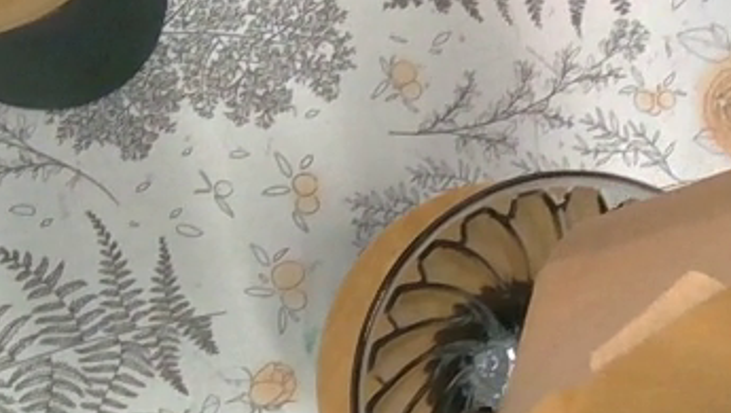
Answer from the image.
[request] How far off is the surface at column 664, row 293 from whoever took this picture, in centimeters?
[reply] 12.3
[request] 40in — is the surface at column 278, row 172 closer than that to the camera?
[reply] Yes.
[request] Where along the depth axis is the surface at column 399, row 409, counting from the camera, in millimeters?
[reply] 226
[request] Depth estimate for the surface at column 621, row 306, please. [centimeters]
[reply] 13.1
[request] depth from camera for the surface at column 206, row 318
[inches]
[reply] 14.4
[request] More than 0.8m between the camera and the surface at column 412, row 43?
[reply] No.
